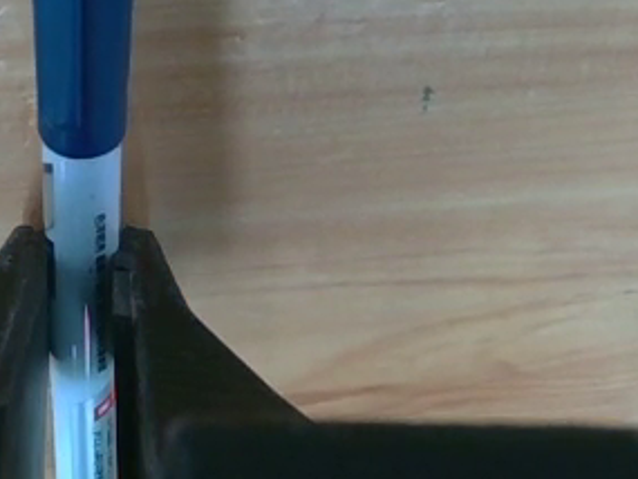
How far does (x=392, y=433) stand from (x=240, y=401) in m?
0.049

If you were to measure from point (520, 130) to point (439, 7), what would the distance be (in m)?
0.025

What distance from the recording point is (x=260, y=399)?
8.6 cm

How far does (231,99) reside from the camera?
0.136 meters

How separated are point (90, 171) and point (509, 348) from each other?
0.091 meters

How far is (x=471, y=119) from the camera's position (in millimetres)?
146

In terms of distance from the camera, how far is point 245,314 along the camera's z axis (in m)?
0.163

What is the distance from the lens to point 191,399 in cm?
8.3

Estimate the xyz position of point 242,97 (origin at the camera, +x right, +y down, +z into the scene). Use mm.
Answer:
(-11, -20, 136)

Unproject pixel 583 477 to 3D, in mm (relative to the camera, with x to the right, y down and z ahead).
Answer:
(9, 8, 36)

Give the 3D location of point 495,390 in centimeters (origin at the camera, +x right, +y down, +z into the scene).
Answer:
(3.0, 2.6, 18.6)

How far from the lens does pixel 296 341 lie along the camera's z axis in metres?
0.169

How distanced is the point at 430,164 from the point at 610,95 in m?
0.027

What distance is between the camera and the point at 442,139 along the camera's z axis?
0.147 m

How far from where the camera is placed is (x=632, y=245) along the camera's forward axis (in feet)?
0.551

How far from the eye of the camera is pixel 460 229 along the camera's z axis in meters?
0.159

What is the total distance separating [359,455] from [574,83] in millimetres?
119

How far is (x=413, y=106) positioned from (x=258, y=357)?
0.177 feet
